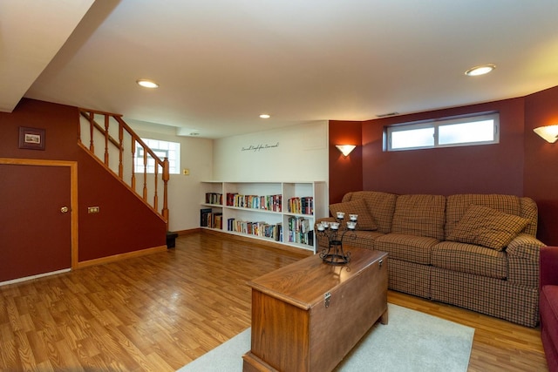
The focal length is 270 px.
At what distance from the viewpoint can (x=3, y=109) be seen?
2982mm

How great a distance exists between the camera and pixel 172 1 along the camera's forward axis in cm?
140

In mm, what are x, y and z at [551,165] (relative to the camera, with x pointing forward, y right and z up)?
(2799, 2863, 220)

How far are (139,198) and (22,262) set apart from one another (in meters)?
1.55

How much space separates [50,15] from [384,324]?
9.84 feet

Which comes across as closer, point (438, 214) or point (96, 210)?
point (438, 214)

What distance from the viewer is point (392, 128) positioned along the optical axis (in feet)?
13.7

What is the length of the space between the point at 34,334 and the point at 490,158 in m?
4.95

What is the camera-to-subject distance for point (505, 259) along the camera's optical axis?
2314mm

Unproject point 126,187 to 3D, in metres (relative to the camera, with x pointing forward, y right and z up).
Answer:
(4.11, -2.35, -0.03)

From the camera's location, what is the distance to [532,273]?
7.15 feet

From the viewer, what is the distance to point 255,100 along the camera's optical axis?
322cm

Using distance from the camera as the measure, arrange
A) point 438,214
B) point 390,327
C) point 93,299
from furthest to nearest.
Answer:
point 438,214 > point 93,299 > point 390,327

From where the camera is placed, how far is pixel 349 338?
174cm

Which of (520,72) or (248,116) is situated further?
(248,116)

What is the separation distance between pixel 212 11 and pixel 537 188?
145 inches

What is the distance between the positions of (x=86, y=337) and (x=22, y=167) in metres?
2.42

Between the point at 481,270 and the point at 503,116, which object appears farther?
the point at 503,116

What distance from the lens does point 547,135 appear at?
2.68m

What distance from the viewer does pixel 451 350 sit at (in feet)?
6.30

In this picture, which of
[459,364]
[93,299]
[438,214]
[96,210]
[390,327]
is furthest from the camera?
[96,210]

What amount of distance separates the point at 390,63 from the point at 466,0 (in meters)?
0.78

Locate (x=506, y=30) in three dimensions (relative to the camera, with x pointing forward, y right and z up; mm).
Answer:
(1702, 1457, 992)
